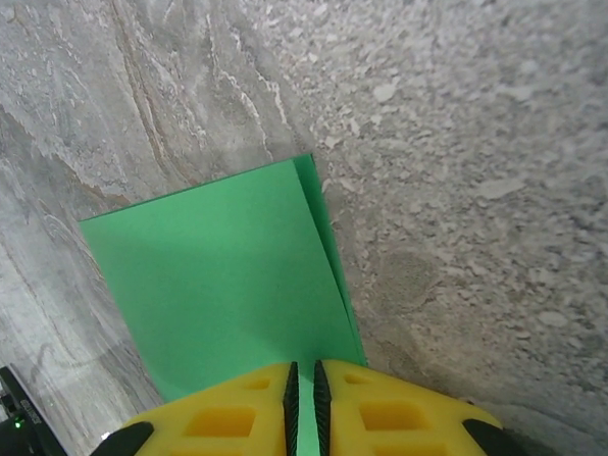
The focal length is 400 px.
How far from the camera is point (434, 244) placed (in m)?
0.07

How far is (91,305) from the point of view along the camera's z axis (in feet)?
0.64

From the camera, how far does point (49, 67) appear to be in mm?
144

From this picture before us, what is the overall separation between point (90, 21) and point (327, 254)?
100mm

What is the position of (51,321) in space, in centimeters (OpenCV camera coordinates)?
(-16.7, 6.2, 26.1)

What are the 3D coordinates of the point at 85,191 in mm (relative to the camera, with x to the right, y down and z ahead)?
(-86, -14, 156)

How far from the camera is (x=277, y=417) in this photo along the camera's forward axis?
0.07 m

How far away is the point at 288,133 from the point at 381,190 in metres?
0.02

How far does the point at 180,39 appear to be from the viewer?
0.09 metres

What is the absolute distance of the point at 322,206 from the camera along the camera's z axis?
3.10 inches

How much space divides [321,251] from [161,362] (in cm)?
9.4

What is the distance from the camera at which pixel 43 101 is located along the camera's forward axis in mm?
157

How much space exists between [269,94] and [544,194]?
52 mm

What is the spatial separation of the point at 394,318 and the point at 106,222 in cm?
10.5

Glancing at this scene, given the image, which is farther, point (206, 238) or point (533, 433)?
point (206, 238)

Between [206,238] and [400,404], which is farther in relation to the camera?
[206,238]

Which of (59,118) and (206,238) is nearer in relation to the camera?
(206,238)

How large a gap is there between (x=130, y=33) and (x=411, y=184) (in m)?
0.09

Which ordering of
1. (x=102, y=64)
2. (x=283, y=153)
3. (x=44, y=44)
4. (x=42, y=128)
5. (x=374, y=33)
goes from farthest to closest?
(x=42, y=128) > (x=44, y=44) > (x=102, y=64) > (x=283, y=153) > (x=374, y=33)

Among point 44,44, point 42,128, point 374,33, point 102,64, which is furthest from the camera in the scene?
point 42,128

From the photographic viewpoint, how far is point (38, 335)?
301 millimetres

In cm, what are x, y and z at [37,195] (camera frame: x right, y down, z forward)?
(-13.4, -1.6, 19.9)

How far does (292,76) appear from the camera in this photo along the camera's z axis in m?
0.07
